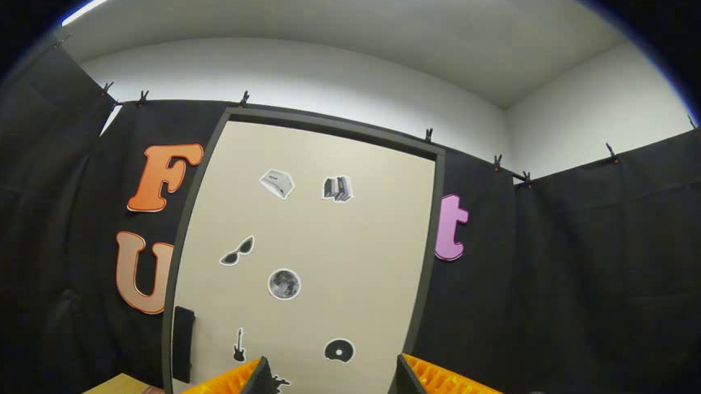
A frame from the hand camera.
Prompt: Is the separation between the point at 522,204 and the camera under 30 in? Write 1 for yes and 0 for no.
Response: 0

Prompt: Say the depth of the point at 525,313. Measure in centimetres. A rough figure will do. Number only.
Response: 75

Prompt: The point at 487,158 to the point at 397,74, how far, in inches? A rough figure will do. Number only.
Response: 31

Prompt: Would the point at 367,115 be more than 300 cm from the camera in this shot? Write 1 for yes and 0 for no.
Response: 0

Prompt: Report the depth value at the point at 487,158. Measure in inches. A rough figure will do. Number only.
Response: 56

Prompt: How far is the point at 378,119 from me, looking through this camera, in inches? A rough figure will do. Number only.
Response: 51

